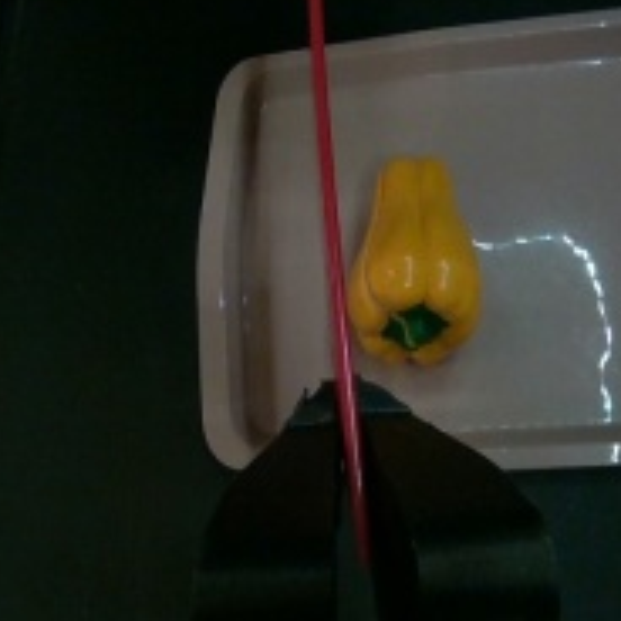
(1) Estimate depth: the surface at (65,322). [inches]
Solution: Somewhere near 10.2 inches.
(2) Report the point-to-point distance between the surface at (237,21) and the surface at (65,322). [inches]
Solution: My estimate is 5.9 inches.
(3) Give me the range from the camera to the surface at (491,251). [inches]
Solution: Depth: 9.1 inches.
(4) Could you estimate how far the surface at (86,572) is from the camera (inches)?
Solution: Depth: 8.8 inches.
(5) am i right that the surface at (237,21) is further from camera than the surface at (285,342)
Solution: yes
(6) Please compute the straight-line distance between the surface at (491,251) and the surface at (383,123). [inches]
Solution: Straight line: 2.8 inches.
